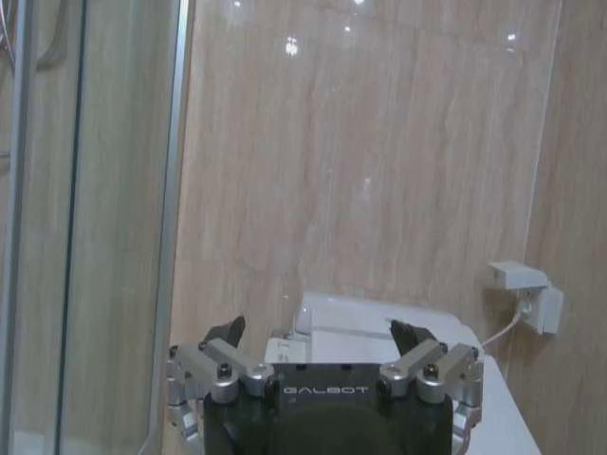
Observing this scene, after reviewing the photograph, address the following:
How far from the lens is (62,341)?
1.820 ft

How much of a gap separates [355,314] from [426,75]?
1.876 ft

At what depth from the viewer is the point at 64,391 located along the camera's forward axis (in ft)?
1.771

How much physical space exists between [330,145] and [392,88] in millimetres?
217

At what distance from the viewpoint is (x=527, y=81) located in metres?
0.897

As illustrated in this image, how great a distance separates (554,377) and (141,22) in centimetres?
126.1

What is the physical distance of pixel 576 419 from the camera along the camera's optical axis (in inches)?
28.67

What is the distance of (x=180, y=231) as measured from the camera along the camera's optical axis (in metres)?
0.896

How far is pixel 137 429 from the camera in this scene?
85.0cm

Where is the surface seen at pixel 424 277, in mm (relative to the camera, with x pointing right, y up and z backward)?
(357, -107, -923)

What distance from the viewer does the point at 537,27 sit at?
88.8 cm

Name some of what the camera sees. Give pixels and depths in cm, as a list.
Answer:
- tank (379, 328): 64.5 cm

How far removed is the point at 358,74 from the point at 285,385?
857 millimetres

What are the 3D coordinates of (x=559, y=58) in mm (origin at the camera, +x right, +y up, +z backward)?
(730, 371, -875)

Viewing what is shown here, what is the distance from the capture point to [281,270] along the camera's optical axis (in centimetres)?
90.7
